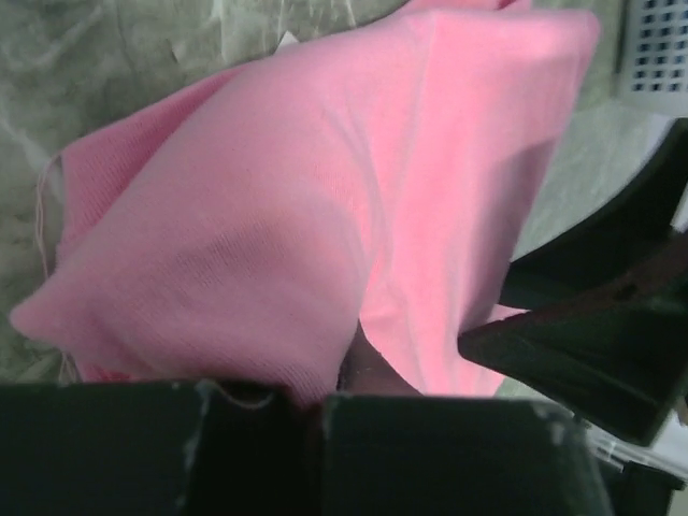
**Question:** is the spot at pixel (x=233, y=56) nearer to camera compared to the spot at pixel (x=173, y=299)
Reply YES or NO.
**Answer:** NO

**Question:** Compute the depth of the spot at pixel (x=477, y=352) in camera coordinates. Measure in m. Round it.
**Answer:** 0.19 metres

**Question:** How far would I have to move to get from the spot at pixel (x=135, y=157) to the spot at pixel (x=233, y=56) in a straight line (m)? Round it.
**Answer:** 0.04 metres

